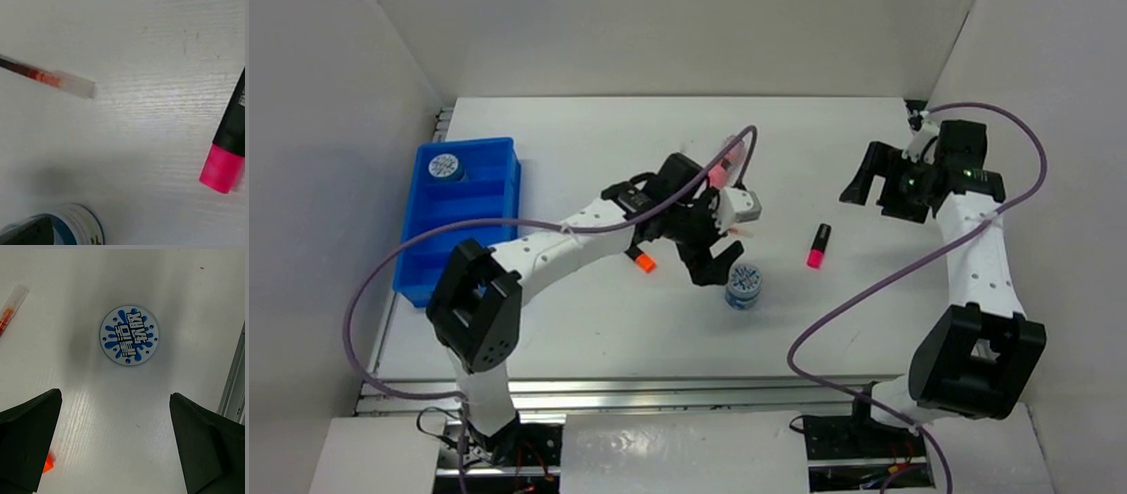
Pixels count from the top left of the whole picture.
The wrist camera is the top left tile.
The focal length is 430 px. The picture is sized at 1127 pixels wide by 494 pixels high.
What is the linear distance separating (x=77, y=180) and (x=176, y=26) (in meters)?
0.166

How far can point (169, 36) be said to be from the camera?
0.341 metres

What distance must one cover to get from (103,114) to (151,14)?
0.305 ft

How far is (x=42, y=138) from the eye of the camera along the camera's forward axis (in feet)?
1.378

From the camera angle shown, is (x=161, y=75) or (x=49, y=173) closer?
(x=161, y=75)

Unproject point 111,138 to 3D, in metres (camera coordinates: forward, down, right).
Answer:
(0.378, 0.014, -0.009)

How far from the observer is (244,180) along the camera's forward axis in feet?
1.032

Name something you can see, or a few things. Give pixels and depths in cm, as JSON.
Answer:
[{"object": "pink highlighter", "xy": [241, 120], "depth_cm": 30.0}]

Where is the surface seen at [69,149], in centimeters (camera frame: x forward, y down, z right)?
(40.3, 2.5, -4.7)

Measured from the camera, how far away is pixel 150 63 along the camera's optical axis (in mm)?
352

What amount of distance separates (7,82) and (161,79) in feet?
0.550

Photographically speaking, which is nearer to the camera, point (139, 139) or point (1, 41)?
point (139, 139)

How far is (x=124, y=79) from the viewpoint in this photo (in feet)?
1.203

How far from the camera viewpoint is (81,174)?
39.9cm

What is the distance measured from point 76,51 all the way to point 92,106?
50 millimetres

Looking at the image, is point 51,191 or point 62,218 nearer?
point 62,218

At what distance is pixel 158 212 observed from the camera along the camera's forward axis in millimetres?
358

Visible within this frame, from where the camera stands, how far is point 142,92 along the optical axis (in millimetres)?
358
